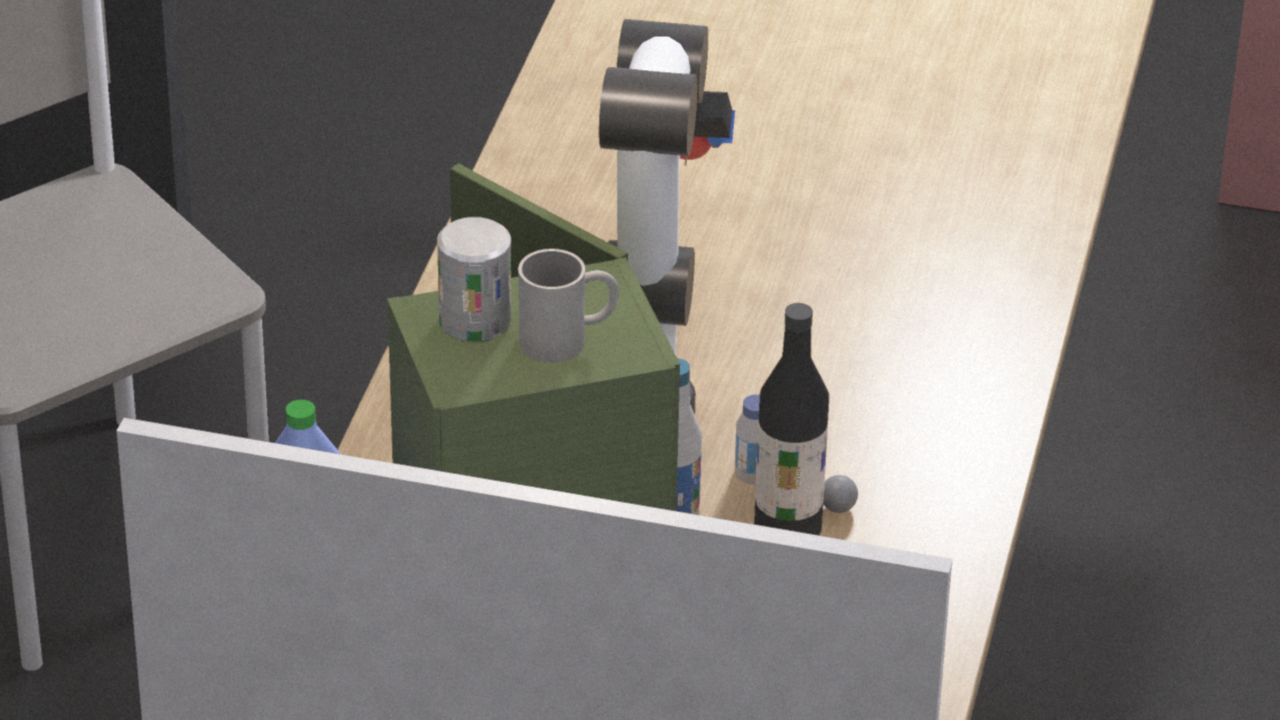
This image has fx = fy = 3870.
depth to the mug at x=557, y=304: 387 cm
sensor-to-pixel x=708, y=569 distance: 356 cm
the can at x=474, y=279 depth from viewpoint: 389 cm
